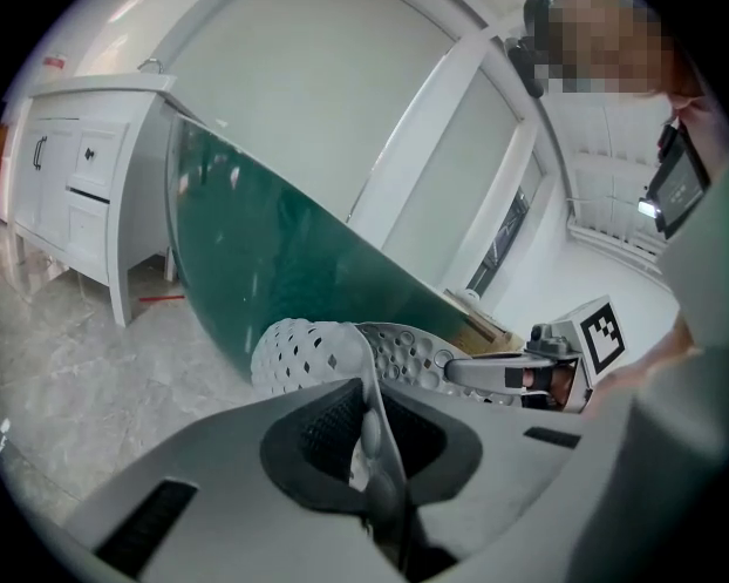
Relative to the camera, the point at (496, 336) sits at a depth of 0.73 metres.
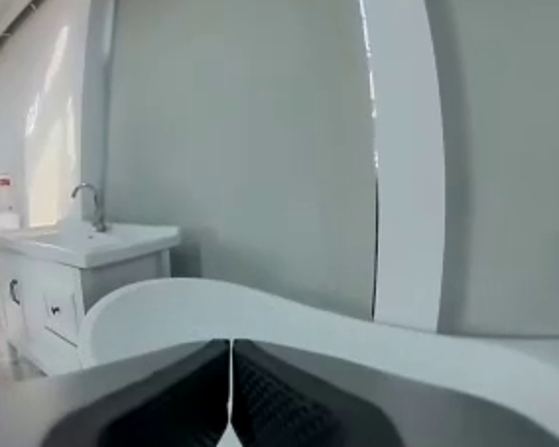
Relative to the camera, the point at (502, 146) sits at a depth of 0.94 metres.
